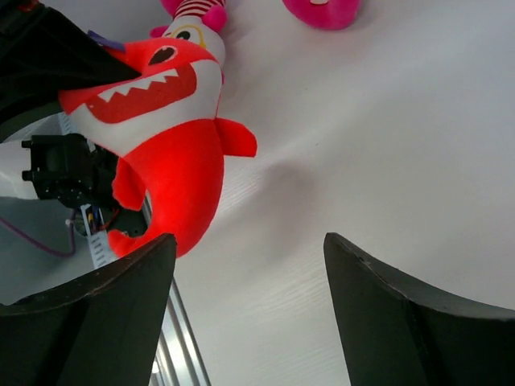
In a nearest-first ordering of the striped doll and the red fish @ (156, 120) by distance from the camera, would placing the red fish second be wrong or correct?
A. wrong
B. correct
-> A. wrong
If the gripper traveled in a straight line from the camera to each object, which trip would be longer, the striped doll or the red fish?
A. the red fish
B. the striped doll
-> B. the striped doll
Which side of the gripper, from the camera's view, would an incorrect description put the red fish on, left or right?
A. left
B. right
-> B. right
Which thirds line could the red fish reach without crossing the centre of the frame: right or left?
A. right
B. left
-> B. left
